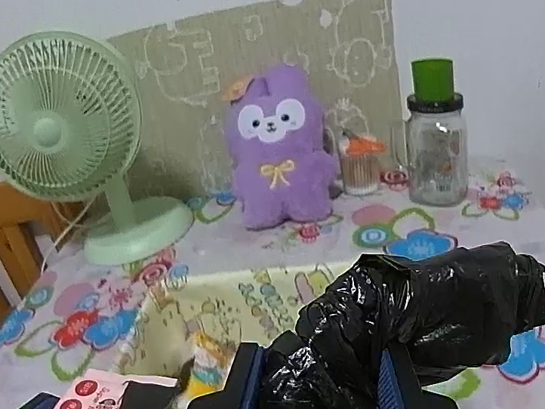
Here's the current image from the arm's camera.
- If I poke the right side of the purple plush rabbit, as seen in the image, does it move closer to the green desk fan?
a) no
b) yes
- b
- Which appears later when sweeping across the photo from right to left, the green desk fan or the purple plush rabbit?
a) the green desk fan
b) the purple plush rabbit
- a
- If the arm reached for the image centre instead of the black plastic bag near [457, 307], which way would it be off from the black plastic bag near [457, 307], left or right?
a) right
b) left
- b
